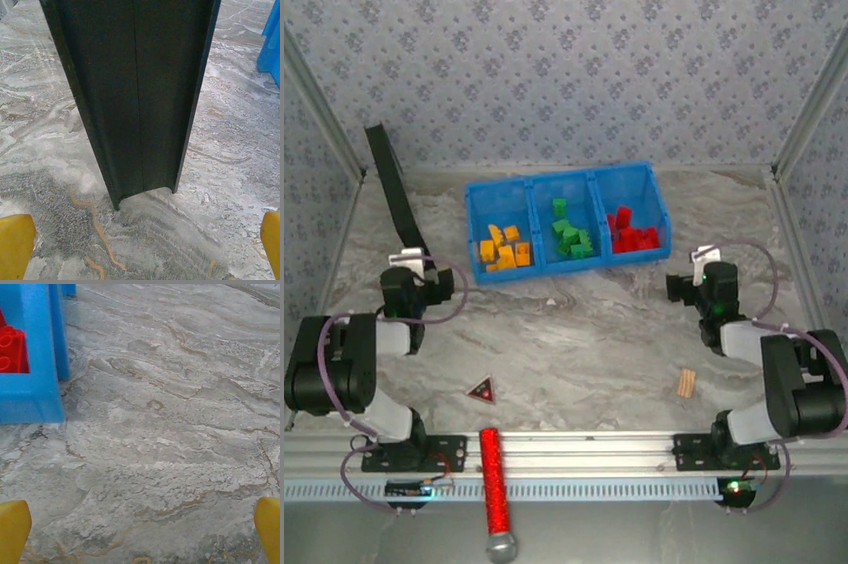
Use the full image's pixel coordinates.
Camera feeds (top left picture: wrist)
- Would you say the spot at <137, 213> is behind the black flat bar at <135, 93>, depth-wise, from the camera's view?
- Yes
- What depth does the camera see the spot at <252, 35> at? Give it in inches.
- Its depth is about 10.4 in.
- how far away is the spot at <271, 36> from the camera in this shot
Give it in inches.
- I'd estimate 7.9 in.
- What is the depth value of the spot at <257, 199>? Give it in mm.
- Estimated at 151 mm.
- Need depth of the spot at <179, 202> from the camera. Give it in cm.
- The spot at <179, 202> sits about 15.2 cm away.
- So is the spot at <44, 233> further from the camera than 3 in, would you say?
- Yes
